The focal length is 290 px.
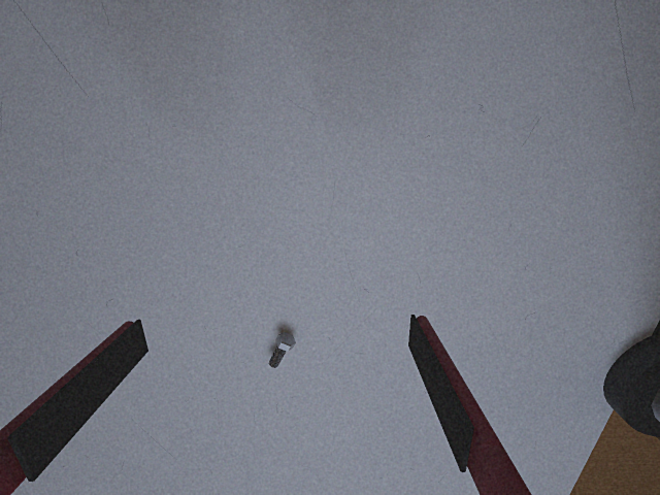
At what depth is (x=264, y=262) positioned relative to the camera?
0.653ft

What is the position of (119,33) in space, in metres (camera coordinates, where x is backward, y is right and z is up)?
(-0.153, -0.110, 0.111)

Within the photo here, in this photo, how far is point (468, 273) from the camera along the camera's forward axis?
19.9 cm

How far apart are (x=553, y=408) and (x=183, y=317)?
305mm

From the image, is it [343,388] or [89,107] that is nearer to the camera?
[89,107]

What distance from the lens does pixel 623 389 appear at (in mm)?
215

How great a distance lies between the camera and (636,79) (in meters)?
0.156

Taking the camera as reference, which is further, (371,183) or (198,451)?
(198,451)

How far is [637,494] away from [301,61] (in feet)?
8.341

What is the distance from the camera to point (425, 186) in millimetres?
179

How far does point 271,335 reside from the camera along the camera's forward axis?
0.725ft

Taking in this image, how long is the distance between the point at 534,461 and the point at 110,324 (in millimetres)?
377

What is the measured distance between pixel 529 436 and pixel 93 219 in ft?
1.243

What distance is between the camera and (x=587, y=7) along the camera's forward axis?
14.6cm

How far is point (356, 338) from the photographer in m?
0.221

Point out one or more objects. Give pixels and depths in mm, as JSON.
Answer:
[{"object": "bolt", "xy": [283, 345], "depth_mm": 209}]

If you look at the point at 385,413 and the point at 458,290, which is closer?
the point at 458,290

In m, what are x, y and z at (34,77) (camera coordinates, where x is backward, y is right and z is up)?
(-0.161, -0.162, 0.093)
